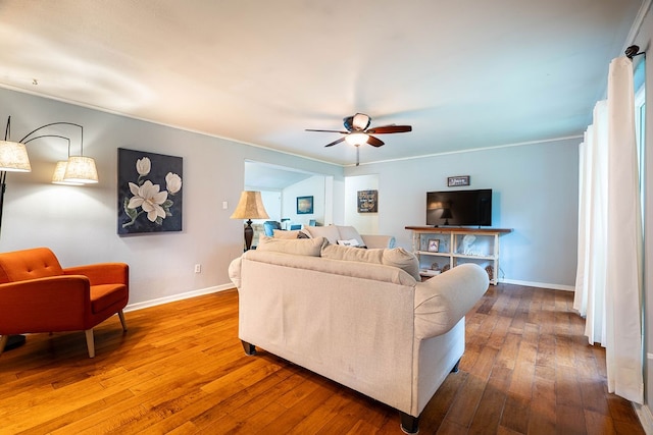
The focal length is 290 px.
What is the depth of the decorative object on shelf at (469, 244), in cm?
505.5
